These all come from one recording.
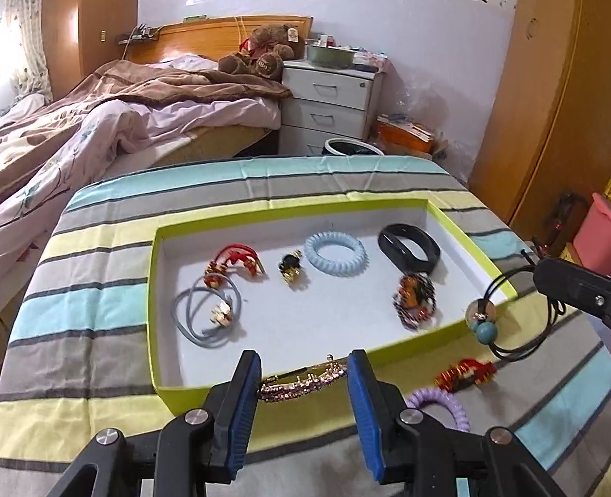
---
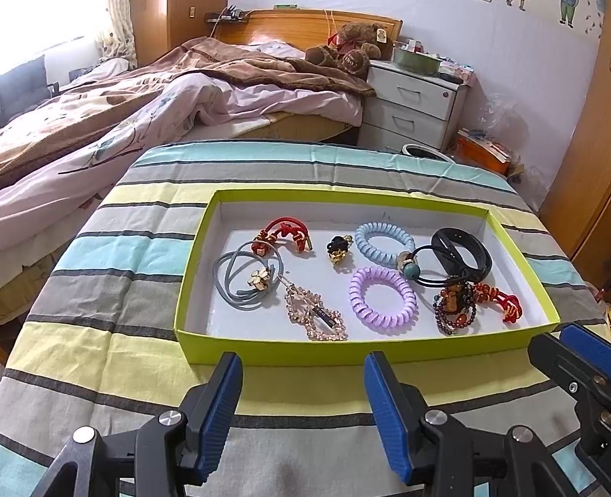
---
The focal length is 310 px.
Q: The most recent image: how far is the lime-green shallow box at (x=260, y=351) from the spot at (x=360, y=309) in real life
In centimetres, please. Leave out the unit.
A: 7.9
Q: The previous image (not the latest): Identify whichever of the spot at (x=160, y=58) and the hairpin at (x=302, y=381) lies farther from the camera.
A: spot at (x=160, y=58)
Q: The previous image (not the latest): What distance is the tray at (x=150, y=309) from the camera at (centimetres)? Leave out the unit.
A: 17.2
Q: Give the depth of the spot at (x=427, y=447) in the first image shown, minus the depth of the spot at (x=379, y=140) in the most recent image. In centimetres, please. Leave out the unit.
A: -124.8
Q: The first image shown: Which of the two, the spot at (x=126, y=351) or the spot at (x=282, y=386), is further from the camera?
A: spot at (x=126, y=351)
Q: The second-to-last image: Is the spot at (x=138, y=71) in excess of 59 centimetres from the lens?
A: yes
